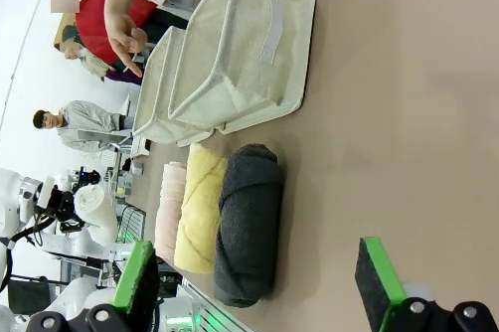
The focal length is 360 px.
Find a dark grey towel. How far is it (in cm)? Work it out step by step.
Location: (249, 227)
Opposite edges: (241, 308), (255, 144)
Size in pixels = sqrt((255 - 241)^2 + (308 - 144)^2) = 165 px
Actual size: about 22.1 cm
Distance = focal length * actual size / size in pixels = 360 * 22.1 / 165 = 48.2 cm
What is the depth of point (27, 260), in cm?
428.6
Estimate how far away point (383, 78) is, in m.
0.367
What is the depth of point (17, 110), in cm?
466.6
